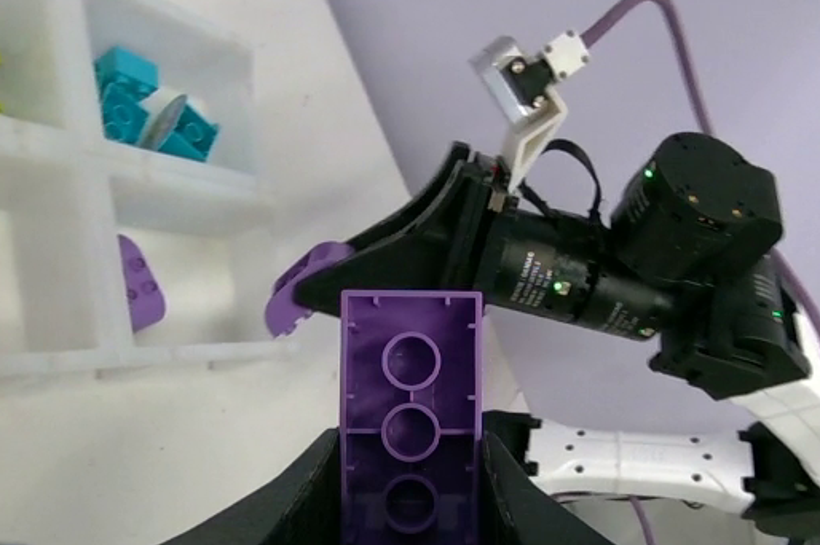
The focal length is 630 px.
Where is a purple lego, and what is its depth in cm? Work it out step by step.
Location: (412, 341)
Opposite edges: (341, 432), (479, 434)
Span in the image = sqrt((479 - 341)**2 + (434 - 432)**2) = 138 px
Real span ~ 2.9 cm
Depth = focal length * real span / span in the image = 630 * 2.9 / 138 = 13.2 cm
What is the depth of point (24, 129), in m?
0.315
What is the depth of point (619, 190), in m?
0.714
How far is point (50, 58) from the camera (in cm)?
34.1
